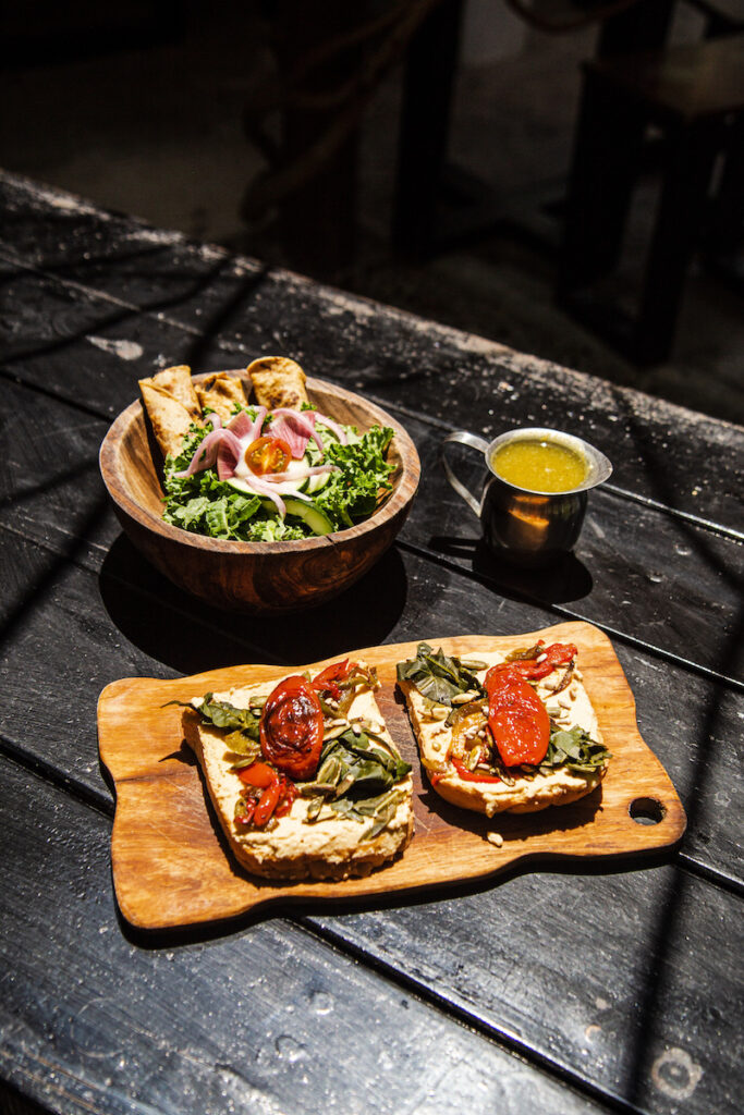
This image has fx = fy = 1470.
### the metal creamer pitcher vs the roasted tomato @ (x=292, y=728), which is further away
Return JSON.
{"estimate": "metal creamer pitcher"}

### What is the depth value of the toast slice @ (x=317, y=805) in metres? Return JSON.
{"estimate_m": 0.726}

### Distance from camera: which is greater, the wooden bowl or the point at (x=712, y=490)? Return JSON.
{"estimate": "point at (x=712, y=490)"}

